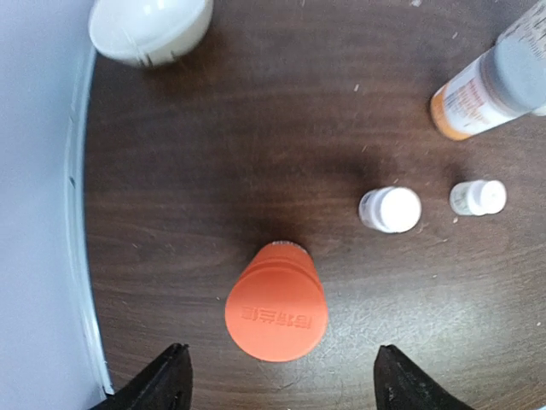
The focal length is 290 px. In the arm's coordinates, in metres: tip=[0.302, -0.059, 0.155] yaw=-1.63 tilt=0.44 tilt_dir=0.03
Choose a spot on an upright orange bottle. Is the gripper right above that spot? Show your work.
Upright orange bottle: pixel (276, 309)
Where the gripper would land: (287, 322)
Error right in the image ≈ -0.005 m
Error up in the image ≈ 0.007 m
Image right, in the arm's axes = (cos(yaw), sin(yaw)) = (cos(-1.63), sin(-1.63)) = (-0.059, -0.998)
Image up, in the arm's axes = (-sin(yaw), cos(yaw)) = (0.998, -0.059)
Move = error right * image right + error up * image up = -0.005 * (-0.059, -0.998) + 0.007 * (0.998, -0.059) = (0.007, 0.005) m
Goal = tip + move = (0.302, -0.059) + (0.007, 0.005) = (0.309, -0.054) m
Length of the move = sqrt(0.007^2 + 0.005^2) = 0.009 m
Lined up (within 0.02 m)? 0.009 < 0.02, so yes
